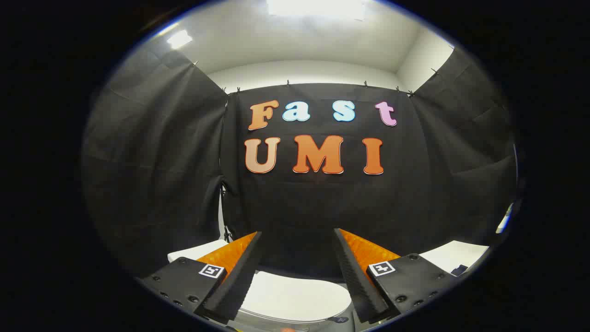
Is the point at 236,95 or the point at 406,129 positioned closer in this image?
the point at 406,129

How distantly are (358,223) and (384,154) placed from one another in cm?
64.1

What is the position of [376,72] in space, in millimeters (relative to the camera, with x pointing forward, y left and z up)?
(1712, -1265, 1882)

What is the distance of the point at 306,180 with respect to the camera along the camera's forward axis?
3.564 ft

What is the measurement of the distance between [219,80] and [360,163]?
8.809 ft

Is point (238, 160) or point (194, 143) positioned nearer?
point (194, 143)

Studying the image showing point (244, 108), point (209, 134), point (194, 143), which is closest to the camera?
point (194, 143)

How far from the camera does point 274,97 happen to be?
1257 millimetres

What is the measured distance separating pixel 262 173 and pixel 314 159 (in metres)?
0.43

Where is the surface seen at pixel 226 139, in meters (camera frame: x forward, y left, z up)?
(1.230, 0.663, 0.339)

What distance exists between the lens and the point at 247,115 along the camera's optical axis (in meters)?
1.26

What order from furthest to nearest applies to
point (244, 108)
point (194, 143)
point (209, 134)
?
1. point (244, 108)
2. point (209, 134)
3. point (194, 143)

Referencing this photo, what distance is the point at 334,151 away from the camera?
1080 millimetres

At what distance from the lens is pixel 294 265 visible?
107.1 cm

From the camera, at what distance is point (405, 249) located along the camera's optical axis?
0.89 meters

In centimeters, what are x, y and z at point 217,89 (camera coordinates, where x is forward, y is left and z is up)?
(114.8, 83.3, 96.0)

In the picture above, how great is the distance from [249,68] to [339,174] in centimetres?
249.0

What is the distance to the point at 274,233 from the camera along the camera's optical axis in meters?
1.11

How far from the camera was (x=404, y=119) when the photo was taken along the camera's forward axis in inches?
42.62

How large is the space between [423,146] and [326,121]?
0.94 meters

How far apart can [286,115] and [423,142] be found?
4.207 ft

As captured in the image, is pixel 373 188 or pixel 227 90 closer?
pixel 373 188

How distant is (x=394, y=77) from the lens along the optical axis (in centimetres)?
168.0
